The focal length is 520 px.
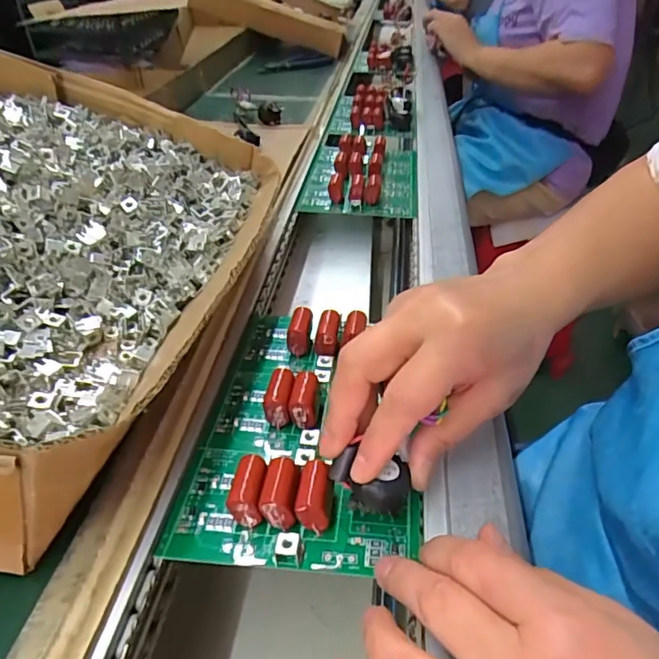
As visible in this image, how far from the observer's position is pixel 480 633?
174mm

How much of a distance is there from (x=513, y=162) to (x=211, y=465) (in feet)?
3.061

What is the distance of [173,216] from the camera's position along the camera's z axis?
0.394m

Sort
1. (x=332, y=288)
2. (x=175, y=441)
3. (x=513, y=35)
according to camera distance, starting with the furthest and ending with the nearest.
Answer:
(x=513, y=35)
(x=332, y=288)
(x=175, y=441)

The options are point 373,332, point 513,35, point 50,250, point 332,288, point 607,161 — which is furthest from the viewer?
point 607,161

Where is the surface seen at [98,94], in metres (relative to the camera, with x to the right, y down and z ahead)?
(-0.200, -0.205, 0.468)

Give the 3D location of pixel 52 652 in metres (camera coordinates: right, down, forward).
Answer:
(-0.103, 0.121, 0.206)

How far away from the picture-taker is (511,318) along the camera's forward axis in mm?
241

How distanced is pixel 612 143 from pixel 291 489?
3.764 ft

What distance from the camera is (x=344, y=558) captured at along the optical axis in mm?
245

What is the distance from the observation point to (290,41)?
1100mm

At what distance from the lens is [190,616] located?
1.097 feet

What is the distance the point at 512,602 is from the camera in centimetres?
17.5

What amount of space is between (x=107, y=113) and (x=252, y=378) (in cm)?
29.6

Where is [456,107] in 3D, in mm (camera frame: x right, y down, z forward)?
(296, -518, 1186)

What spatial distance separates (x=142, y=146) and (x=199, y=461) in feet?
0.923

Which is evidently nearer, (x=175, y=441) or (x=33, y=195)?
(x=175, y=441)

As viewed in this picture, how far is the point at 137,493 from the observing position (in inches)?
10.30

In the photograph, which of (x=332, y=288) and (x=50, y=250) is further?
(x=332, y=288)

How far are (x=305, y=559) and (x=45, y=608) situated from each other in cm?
10.5

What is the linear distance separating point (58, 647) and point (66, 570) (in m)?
0.030

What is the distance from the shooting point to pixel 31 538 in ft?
0.715

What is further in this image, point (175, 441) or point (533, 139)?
point (533, 139)
